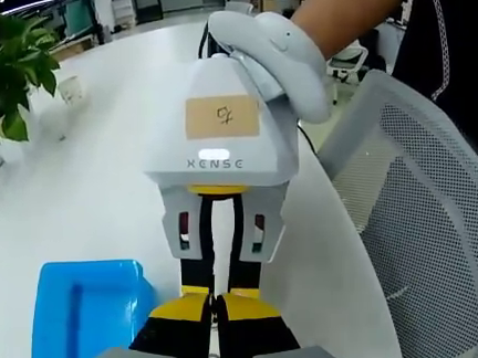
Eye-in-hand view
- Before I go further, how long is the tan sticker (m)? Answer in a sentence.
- Physically, the tan sticker is about 0.025m in length.
